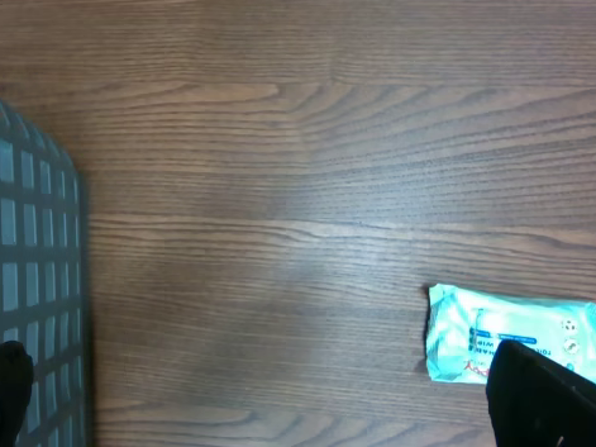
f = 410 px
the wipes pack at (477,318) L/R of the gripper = Right
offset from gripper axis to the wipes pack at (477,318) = 177 mm to the right and 134 mm down
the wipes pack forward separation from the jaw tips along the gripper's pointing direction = 179 mm
